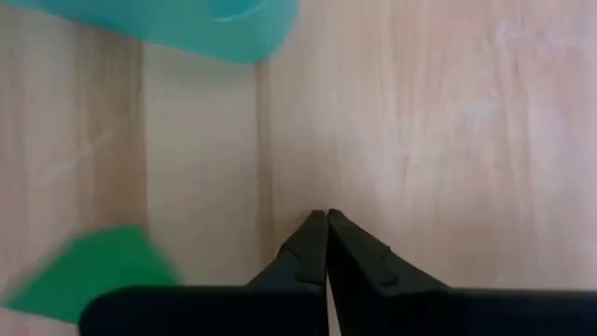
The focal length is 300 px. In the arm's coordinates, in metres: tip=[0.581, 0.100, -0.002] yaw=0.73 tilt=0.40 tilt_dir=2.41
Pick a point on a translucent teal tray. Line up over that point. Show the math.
Translucent teal tray: pixel (187, 23)
Going straight down, the gripper lands at: (328, 221)
Gap right in the image ~ -0.048 m
Gap up in the image ~ 0.069 m
Image right, in the arm's axes = (cos(yaw), sin(yaw)) = (cos(0.73), sin(0.73)) = (0.745, 0.667)
Image up, in the arm's axes = (-sin(yaw), cos(yaw)) = (-0.667, 0.745)
Move = gap right * image right + gap up * image up = -0.048 * (0.745, 0.667) + 0.069 * (-0.667, 0.745) = (-0.082, 0.019) m
Goal = tip + move = (0.581, 0.100) + (-0.082, 0.019) = (0.499, 0.119) m
Length of the move = sqrt((-0.082)**2 + 0.019**2) = 0.084 m
Lined up before the move (within 0.02 m)? 0.084 >= 0.02, so no
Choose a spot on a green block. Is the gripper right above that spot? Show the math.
Green block: pixel (89, 266)
Going straight down, the gripper lands at: (328, 221)
Gap right in the image ~ -0.086 m
Gap up in the image ~ -0.017 m
Image right, in the arm's axes = (cos(yaw), sin(yaw)) = (cos(0.73), sin(0.73)) = (0.745, 0.667)
Image up, in the arm's axes = (-sin(yaw), cos(yaw)) = (-0.667, 0.745)
Move = gap right * image right + gap up * image up = -0.086 * (0.745, 0.667) + (-0.017) * (-0.667, 0.745) = (-0.053, -0.070) m
Goal = tip + move = (0.581, 0.100) + (-0.053, -0.070) = (0.528, 0.030) m
Length of the move = sqrt((-0.053)**2 + (-0.070)**2) = 0.088 m
Lined up (within 0.02 m)? 0.088 >= 0.02, so no
